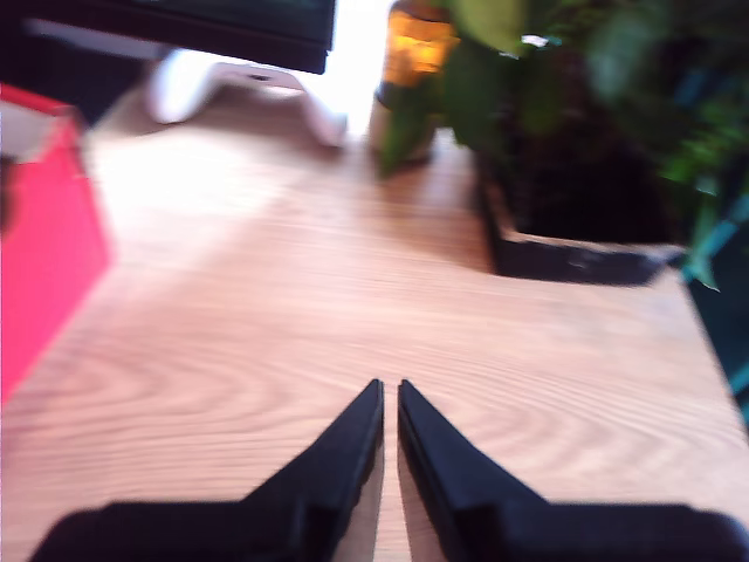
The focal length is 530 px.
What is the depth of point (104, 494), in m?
0.25
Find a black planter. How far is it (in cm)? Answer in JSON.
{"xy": [572, 252], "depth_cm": 34.3}
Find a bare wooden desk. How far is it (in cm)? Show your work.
Pixel: (293, 316)
Endpoints: (67, 326), (699, 324)
Size in the image = sqrt((699 - 67)^2 + (326 - 324)^2) = 632 px
True size: about 39.8 cm
Depth = focal length * true size / size in the image = 530 * 39.8 / 632 = 33.4 cm
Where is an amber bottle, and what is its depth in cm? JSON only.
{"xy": [421, 41], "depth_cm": 35.9}
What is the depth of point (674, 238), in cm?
35.2
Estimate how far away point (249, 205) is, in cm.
38.4
